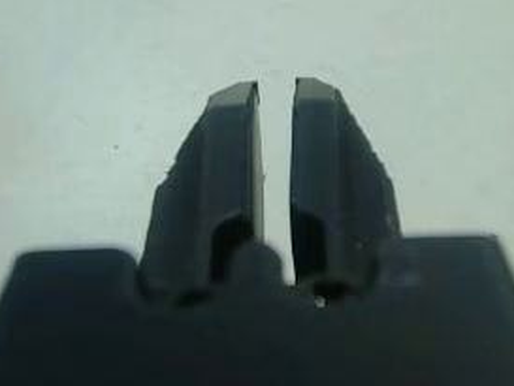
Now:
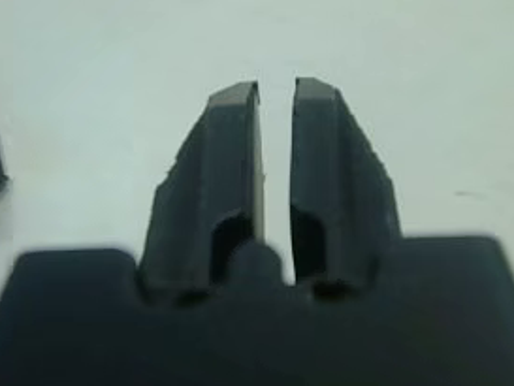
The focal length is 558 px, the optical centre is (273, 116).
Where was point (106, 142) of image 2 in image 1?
[89, 135]
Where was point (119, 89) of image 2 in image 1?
[113, 77]
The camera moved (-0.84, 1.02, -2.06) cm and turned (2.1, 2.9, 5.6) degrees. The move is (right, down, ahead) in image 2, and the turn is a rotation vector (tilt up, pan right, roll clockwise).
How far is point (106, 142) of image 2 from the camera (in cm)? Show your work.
Match in image 1: (89, 135)
Lens distortion: small
Corrected for the turn = (89, 135) rotated by (-2.1, -2.9, -5.6) degrees = (60, 176)
Parallax in x = 60 - 106 = -46 px
Pixels from centre = 60 - 273 = -213 px
Depth = (focal length × move right - pixels from centre × move ahead) / parallax = (558 × (-0.84) - (-213) × (-2.06)) / (-46) = (-468.72 - 438.78) / (-46) = -907.5 / (-46) = 19.7 cm
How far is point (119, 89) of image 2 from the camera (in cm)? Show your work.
Match in image 1: (113, 77)
Lens distortion: small
Corrected for the turn = (113, 77) rotated by (-2.1, -2.9, -5.6) degrees = (80, 114)
Parallax in x = 80 - 119 = -39 px
Pixels from centre = 80 - 273 = -193 px
Depth = (focal length × move right - pixels from centre × move ahead) / parallax = (558 × (-0.84) - (-193) × (-2.06)) / (-39) = (-468.72 - 397.58) / (-39) = -866.3 / (-39) = 22.2 cm
